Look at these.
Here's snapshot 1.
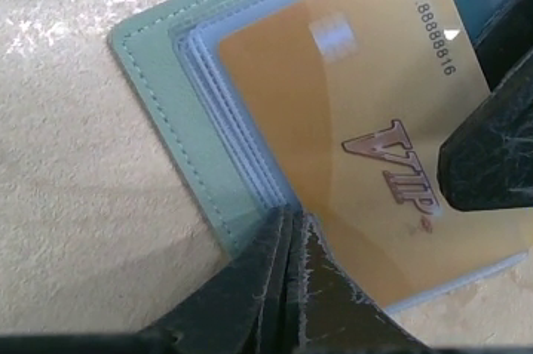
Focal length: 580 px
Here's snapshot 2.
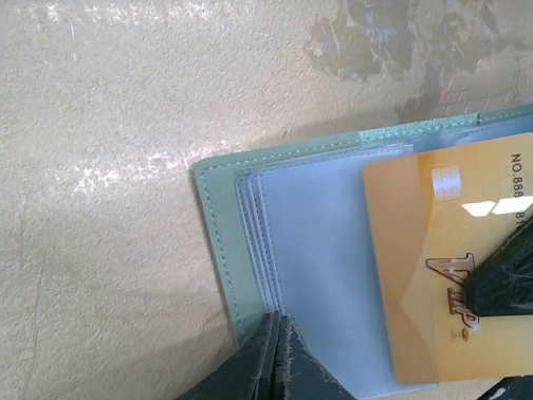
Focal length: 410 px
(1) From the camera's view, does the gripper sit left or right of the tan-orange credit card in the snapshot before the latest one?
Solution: left
